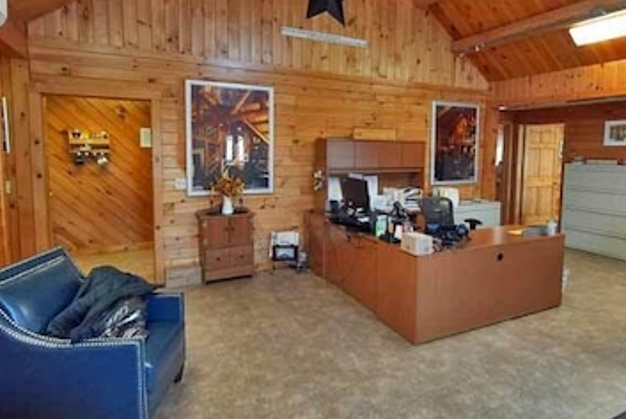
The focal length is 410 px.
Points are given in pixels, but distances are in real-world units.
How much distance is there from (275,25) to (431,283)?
11.8ft

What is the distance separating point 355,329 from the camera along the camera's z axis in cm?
350

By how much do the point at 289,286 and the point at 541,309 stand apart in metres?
2.56

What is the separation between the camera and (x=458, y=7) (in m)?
5.23

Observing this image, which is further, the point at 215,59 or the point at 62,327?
the point at 215,59

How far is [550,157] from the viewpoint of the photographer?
765 cm

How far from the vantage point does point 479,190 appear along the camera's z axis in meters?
6.50

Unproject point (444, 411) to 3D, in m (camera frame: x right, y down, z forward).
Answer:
(0.79, 1.16, 2.40)

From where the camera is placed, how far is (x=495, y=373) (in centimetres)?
274

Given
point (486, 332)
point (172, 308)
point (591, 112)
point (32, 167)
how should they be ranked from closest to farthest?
point (172, 308) → point (486, 332) → point (32, 167) → point (591, 112)

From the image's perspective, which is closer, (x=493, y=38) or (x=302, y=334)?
(x=302, y=334)

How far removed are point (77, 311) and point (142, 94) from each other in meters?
2.84

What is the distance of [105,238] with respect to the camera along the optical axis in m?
6.32

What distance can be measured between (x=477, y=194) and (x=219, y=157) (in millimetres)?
4158

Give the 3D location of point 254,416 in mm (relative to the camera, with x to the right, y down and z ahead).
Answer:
(-302, 1161, 2498)

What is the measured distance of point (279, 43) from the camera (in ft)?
16.2

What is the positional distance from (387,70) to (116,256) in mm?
4584

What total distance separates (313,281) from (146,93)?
2732 mm

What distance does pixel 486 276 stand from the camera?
3.31 m

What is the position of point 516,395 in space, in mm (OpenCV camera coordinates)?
(1288, 1142, 2503)

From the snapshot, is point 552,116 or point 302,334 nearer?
point 302,334

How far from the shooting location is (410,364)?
2.91 meters

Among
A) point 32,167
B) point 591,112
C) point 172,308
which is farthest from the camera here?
point 591,112
